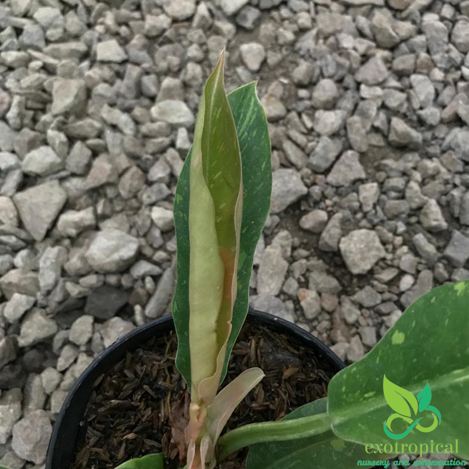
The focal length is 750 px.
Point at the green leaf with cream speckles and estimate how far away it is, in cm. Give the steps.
Location: (250, 216)
Edge pixels: (189, 385), (254, 85)
Apparent size = sqrt((254 - 189)^2 + (385 - 85)^2) = 307 px
True size ≈ 14.9 cm
Depth = focal length * true size / apparent size = 750 * 14.9 / 307 = 36.4 cm
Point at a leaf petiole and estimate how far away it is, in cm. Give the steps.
Location: (272, 432)
Edge pixels: (217, 445), (330, 420)
Apparent size = sqrt((330 - 217)^2 + (445 - 420)^2) = 116 px
True size ≈ 5.2 cm
Depth = focal length * true size / apparent size = 750 * 5.2 / 116 = 33.6 cm
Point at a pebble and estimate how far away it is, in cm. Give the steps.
Location: (32, 437)
Edge pixels: (27, 460), (38, 410)
Apparent size = sqrt((38 - 27)^2 + (460 - 410)^2) = 51 px
True size ≈ 3.5 cm
Depth = focal length * true size / apparent size = 750 * 3.5 / 51 = 51.5 cm
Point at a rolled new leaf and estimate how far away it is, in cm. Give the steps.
Location: (212, 236)
Edge pixels: (207, 403), (221, 55)
Apparent size = sqrt((221 - 207)^2 + (403 - 55)^2) = 348 px
True size ≈ 14.4 cm
Depth = focal length * true size / apparent size = 750 * 14.4 / 348 = 31.0 cm
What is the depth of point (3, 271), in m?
0.567
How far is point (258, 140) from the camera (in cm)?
35.7
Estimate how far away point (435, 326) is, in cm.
30.7
